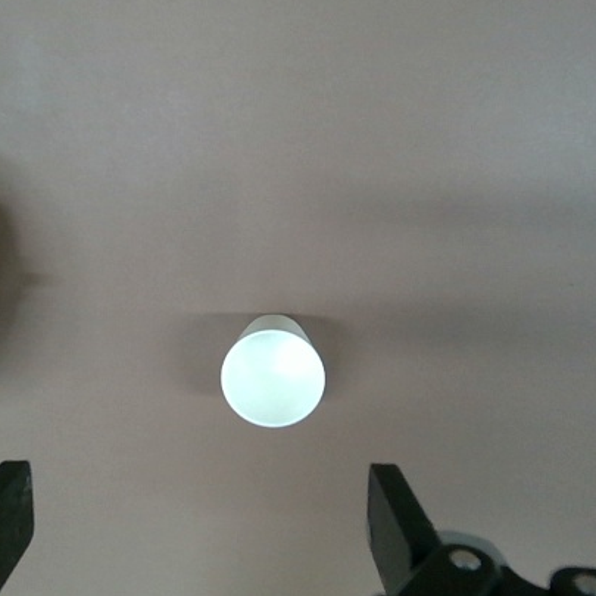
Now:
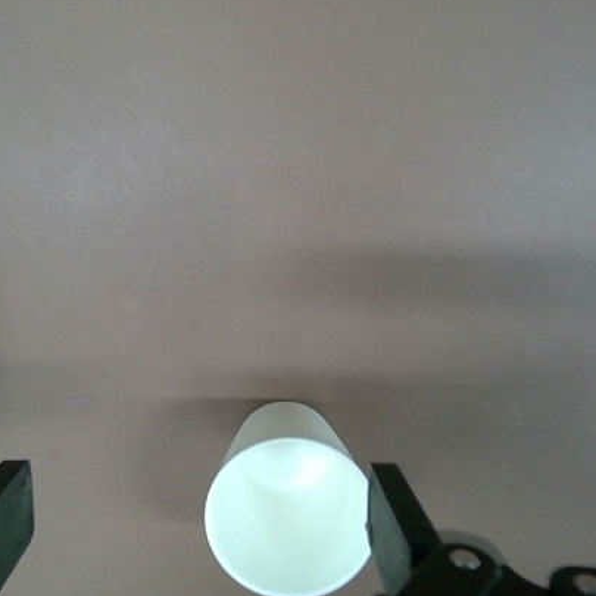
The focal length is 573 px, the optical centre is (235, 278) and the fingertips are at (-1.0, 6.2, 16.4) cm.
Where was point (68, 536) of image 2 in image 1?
[128, 405]
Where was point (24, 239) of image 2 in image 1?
[97, 207]
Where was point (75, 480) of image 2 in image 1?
[133, 368]
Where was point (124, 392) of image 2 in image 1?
[165, 309]
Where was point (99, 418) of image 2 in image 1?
[148, 327]
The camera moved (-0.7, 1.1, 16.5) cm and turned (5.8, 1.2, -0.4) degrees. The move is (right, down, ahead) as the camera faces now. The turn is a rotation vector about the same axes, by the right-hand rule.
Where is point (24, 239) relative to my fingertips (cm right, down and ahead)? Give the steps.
Match in image 1: (97, 207)
Lens distortion: small
Corrected for the turn = (97, 207) rotated by (-5.8, -1.2, 0.4) degrees = (86, 264)
Disparity in x = 86 − 24 = 62 px
Pixels from centre = 86 − 235 = -149 px
Depth = (focal length × move right − pixels from centre × move ahead) / disparity = (573 × (-0.7) − (-149) × 16.5) / 62 = (-401.1 − (-2458.5)) / 62 = 2057.4 / 62 = 33.2 cm
Right of the camera = (x − centre x) × depth / focal length = (24 − 235) × 33.2 / 573 = -12.2 cm
Down from the camera = (y − centre y) × depth / focal length = (239 − 278) × 33.2 / 573 = -2.3 cm
From the fingertips = (right, down, depth) − fingertips = (-12.2, -2.3, 33.2) − (-1.0, 6.2, 16.4) = (-11.2, -8.5, 16.8) cm
Would closing now pinch that exact spot? no
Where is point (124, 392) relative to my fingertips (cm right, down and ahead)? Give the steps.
Match in image 1: (165, 309)
Lens distortion: small
Corrected for the turn = (165, 309) rotated by (-5.8, -1.2, 0.4) degrees = (152, 367)
Disparity in x = 152 − 124 = 28 px
Pixels from centre = 152 − 235 = -83 px
Depth = (focal length × move right − pixels from centre × move ahead) / disparity = (573 × (-0.7) − (-83) × 16.5) / 28 = (-401.1 − (-1369.5)) / 28 = 968.4 / 28 = 34.6 cm
Right of the camera = (x − centre x) × depth / focal length = (124 − 235) × 34.6 / 573 = -6.7 cm
Down from the camera = (y − centre y) × depth / focal length = (392 − 278) × 34.6 / 573 = 6.9 cm
From the fingertips = (right, down, depth) − fingertips = (-6.7, 6.9, 34.6) − (-1.0, 6.2, 16.4) = (-5.7, 0.7, 18.2) cm
Would closing now pinch that exact spot? no
